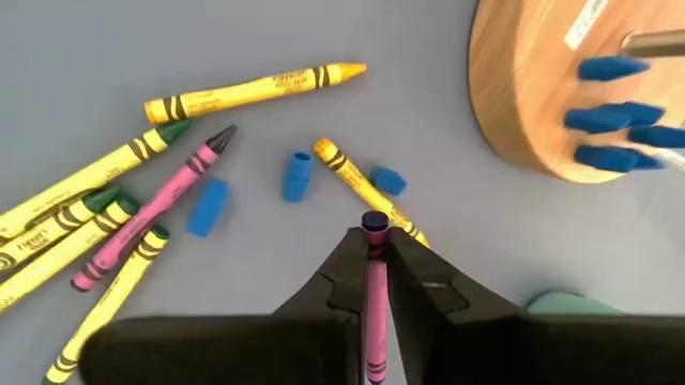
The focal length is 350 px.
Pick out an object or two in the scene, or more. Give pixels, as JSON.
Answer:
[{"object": "purple crayon", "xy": [374, 294]}]

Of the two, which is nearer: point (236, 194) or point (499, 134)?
point (236, 194)

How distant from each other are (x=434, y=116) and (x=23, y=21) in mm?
169

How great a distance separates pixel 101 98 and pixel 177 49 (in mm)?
34

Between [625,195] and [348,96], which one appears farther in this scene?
[625,195]

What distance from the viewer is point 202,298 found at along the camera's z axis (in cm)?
16.5

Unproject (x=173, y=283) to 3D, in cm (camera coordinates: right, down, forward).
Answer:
(-7.6, 4.3, 15.9)

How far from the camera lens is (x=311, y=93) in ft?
0.513

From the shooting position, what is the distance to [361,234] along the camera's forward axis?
102 mm

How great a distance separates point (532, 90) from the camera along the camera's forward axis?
15.7 centimetres

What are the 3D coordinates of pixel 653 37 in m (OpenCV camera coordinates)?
(0.143, -0.070, 0.158)

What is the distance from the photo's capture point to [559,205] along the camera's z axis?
231 millimetres

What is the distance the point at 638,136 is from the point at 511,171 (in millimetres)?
62

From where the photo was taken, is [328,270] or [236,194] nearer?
[328,270]

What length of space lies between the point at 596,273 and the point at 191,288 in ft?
0.943

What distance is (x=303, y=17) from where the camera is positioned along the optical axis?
14.6cm

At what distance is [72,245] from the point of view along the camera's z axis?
134 mm

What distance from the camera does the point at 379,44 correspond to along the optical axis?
16.0 cm
